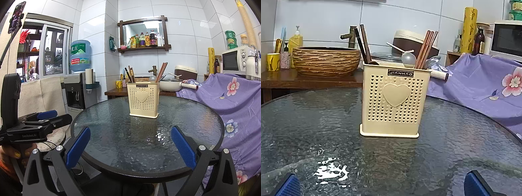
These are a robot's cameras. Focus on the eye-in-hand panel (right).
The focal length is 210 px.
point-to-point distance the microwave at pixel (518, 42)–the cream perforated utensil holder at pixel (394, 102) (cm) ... 96.7
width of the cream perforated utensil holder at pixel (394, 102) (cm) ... 13.2
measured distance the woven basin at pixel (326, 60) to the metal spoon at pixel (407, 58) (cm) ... 57.9
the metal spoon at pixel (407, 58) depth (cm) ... 47.1
